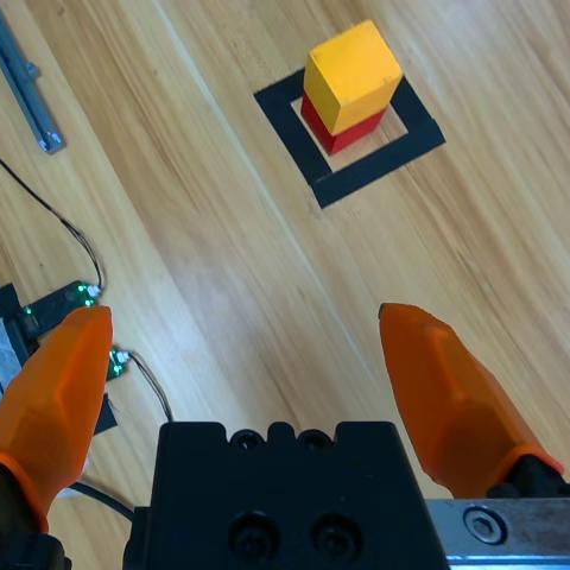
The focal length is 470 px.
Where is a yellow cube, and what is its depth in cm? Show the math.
Position in the image: (353, 71)
Opposite edges: (310, 100), (393, 53)
Apparent size = √((393 − 310)² + (100 − 53)²) = 95 px
True size ≈ 5.6 cm
Depth = focal length × true size ÷ apparent size = 470 × 5.6 ÷ 95 = 27.7 cm
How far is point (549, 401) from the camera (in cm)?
31.5
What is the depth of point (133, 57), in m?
0.356
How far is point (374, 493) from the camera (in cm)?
7.1
